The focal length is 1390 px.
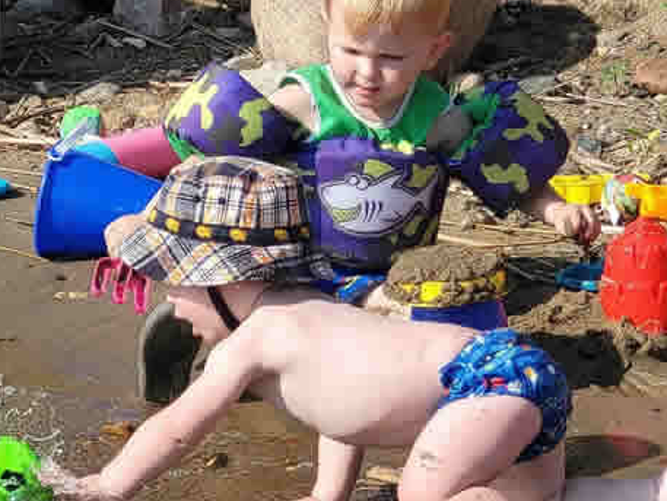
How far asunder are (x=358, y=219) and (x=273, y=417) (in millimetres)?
541

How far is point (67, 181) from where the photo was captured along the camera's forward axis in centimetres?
352

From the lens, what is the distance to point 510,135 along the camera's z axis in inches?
136

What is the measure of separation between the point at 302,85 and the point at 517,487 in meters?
1.18

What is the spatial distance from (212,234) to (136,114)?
3.50m

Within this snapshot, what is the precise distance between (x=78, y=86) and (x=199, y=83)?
3495 mm

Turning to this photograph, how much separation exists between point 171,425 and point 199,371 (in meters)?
1.12

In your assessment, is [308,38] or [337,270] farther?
[308,38]

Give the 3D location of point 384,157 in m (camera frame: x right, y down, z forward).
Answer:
(0.12, -0.23, 3.35)

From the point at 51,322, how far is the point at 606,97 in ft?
8.85

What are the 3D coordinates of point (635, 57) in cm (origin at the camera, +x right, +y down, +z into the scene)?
(133, -85, 604)

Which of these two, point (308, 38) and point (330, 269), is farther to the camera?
point (308, 38)

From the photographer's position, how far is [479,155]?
345 centimetres

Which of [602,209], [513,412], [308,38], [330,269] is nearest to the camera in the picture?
[513,412]

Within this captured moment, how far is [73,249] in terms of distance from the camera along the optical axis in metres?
3.62

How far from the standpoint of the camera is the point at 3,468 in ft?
9.43

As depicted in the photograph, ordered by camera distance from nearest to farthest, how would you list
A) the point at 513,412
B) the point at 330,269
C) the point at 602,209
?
1. the point at 513,412
2. the point at 330,269
3. the point at 602,209

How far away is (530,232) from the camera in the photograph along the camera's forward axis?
15.3ft

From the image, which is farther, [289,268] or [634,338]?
[634,338]

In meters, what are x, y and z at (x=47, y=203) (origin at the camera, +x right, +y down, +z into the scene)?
(-0.72, -0.12, 3.53)

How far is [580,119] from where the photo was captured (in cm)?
555

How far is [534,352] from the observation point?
2559 mm

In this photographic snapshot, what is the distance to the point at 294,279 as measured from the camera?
285 centimetres
